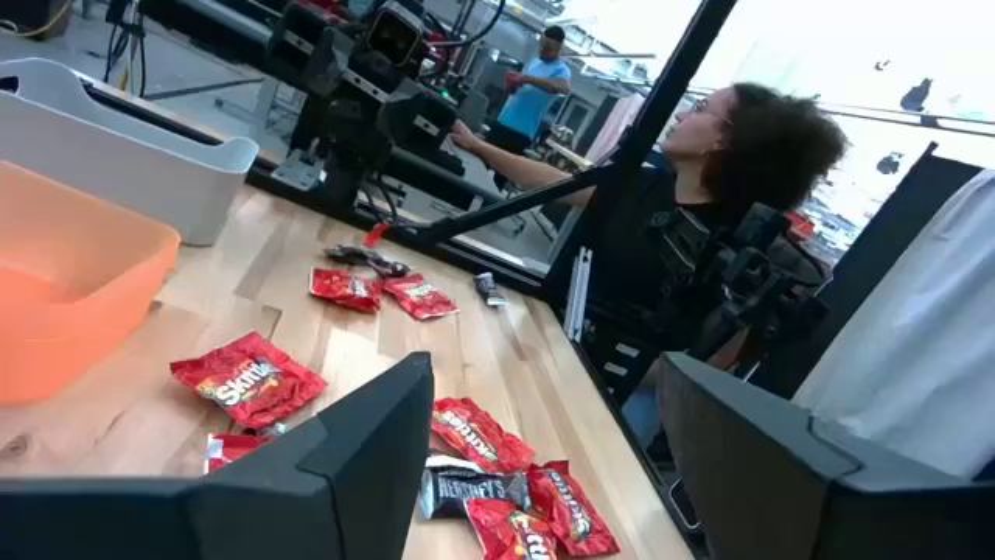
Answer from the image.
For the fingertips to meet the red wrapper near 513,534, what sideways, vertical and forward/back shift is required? Roughly 0.3cm left, 19.6cm down and 14.3cm forward.
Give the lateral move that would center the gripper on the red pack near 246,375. 17.8cm left.
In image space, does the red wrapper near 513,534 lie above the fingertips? No.
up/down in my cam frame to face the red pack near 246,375 Down.
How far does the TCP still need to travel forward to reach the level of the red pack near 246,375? Around 19.1cm to go.
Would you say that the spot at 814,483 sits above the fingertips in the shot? No.
